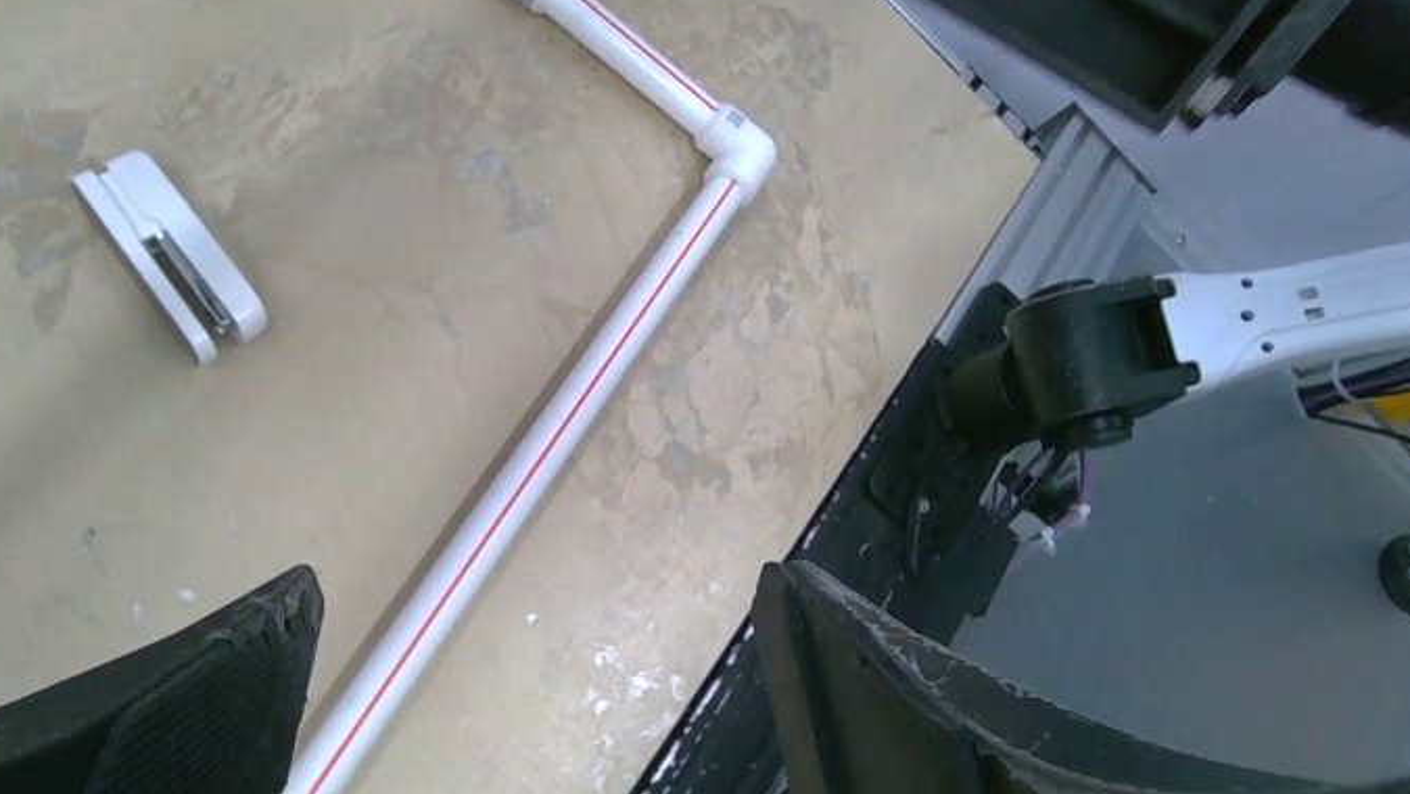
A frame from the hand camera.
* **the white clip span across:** 3.8 centimetres
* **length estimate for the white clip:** 10.0 centimetres
